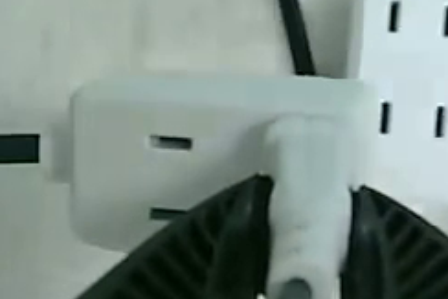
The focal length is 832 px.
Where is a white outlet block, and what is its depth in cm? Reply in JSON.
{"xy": [171, 156], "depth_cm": 14.6}
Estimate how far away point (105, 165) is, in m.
0.149
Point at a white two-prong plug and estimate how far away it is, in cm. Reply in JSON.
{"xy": [307, 191], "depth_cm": 12.6}
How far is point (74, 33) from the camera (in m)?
0.209
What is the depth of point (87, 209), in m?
0.152
